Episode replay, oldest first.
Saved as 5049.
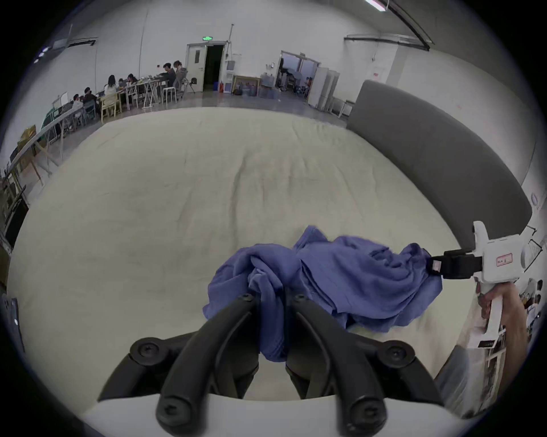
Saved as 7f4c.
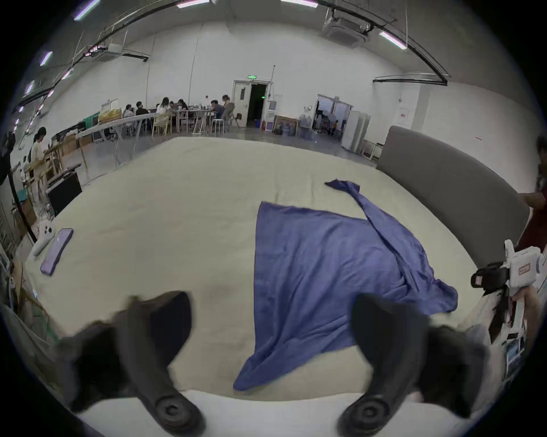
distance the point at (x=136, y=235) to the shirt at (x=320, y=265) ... 429 millimeters
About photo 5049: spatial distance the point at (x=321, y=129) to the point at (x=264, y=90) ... 5688 millimeters
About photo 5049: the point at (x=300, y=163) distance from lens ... 465 millimeters
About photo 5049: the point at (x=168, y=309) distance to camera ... 158 millimeters
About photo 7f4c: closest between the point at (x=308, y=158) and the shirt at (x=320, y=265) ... the shirt at (x=320, y=265)
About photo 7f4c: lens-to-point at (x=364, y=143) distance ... 5927 millimeters
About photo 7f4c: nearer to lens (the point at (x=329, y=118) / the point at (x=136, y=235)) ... the point at (x=136, y=235)
